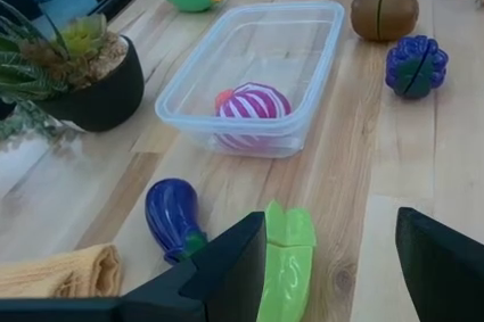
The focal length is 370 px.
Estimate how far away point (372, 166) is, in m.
0.273
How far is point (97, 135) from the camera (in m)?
0.356
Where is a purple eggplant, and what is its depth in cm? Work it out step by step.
Position in the image: (171, 199)
Edges: (149, 226), (196, 215)
Span in pixels = √((196 - 149)² + (226 - 215)²) = 48 px
True span ≈ 3.1 cm
Distance = focal length · true span / span in pixels = 370 · 3.1 / 48 = 23.9 cm
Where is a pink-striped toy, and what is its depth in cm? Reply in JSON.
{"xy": [254, 100], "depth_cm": 28.0}
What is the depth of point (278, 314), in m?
0.182
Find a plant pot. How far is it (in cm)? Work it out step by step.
Position in the image: (98, 107)
Edges: (67, 121), (141, 65)
Span in pixels = √((141 - 67)² + (121 - 65)²) = 93 px
True span ≈ 8.3 cm
Distance = focal length · true span / span in pixels = 370 · 8.3 / 93 = 33.0 cm
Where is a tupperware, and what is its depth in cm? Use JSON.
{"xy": [267, 46], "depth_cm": 39.3}
